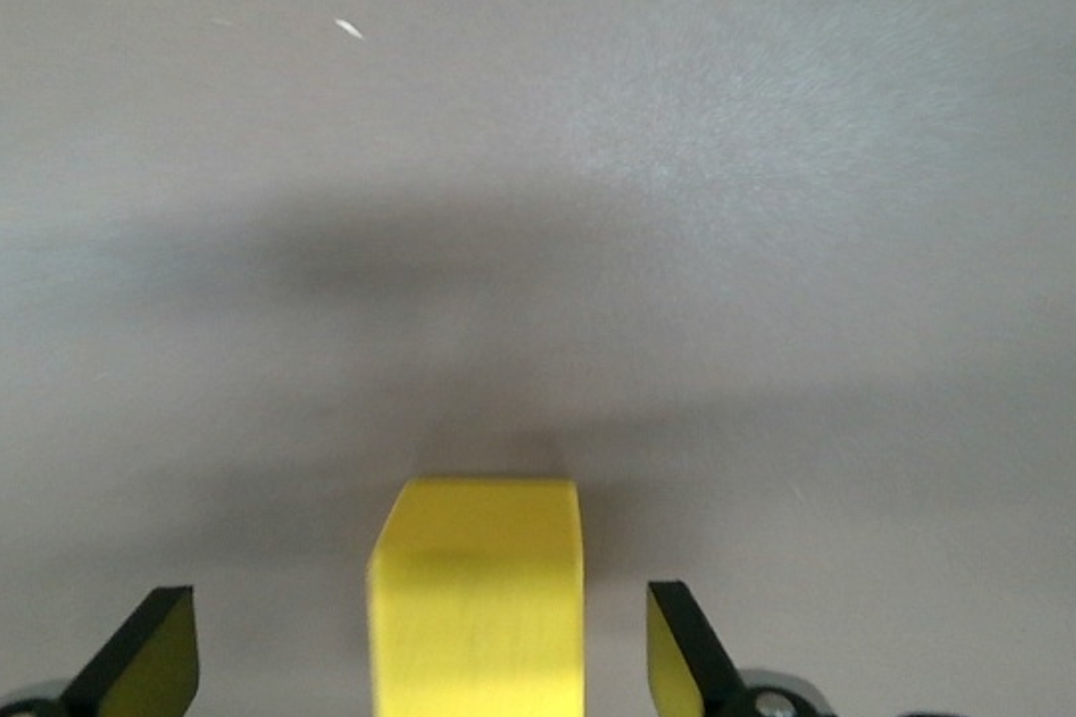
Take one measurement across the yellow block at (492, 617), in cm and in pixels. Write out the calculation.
True span ≈ 5.1 cm
Edges: (367, 617), (583, 617)
Span in the image = 583 - 367 = 216 px
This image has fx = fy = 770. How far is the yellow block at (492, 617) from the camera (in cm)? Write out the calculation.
Distance from the camera = focal length × true span / span in the image = 770 × 5.1 / 216 = 18.2 cm
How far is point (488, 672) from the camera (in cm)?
17.7
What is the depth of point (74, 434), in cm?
24.2
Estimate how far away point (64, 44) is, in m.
0.223
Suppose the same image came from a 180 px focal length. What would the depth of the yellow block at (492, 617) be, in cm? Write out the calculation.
Distance from the camera = focal length × true span / span in the image = 180 × 5.1 / 216 = 4.2 cm
